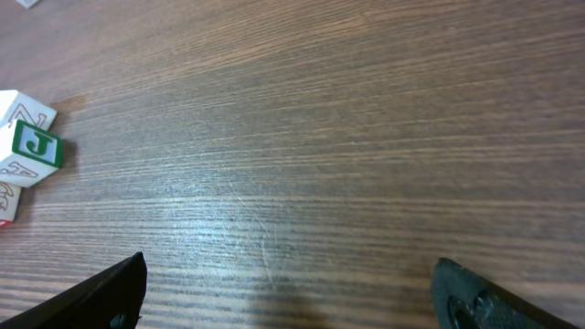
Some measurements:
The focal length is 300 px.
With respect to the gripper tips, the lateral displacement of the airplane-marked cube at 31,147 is 171 millimeters left.
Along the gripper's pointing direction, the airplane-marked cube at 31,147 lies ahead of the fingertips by 107 millimeters.
